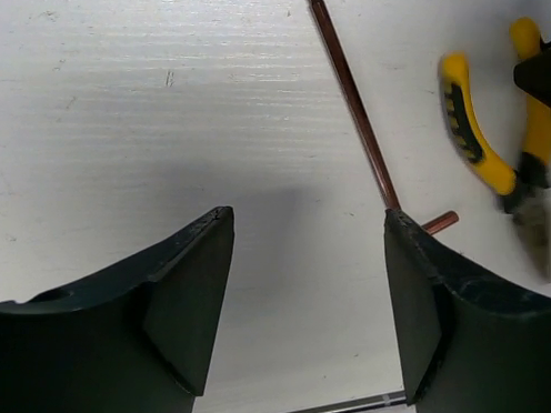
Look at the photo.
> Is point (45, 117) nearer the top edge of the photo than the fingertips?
Yes
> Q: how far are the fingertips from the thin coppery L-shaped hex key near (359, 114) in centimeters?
About 7.7 cm
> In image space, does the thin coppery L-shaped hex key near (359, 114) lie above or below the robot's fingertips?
Above
